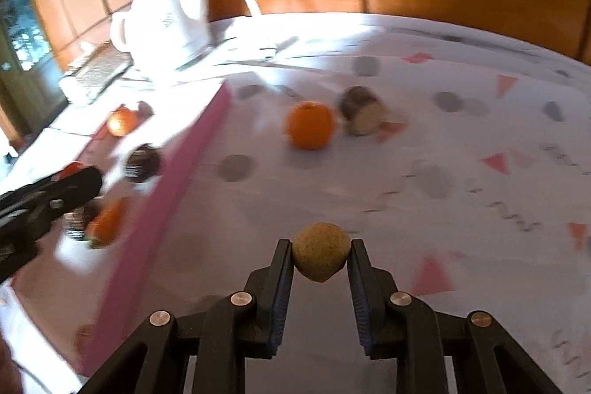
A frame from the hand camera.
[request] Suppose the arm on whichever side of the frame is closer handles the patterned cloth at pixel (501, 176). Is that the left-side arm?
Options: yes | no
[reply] no
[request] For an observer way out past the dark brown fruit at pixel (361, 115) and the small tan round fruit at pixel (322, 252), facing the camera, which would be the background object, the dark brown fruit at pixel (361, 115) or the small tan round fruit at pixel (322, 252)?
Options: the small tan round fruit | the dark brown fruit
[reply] the small tan round fruit
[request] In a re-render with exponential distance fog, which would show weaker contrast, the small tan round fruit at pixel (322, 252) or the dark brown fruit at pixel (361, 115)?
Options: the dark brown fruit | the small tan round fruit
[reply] the dark brown fruit
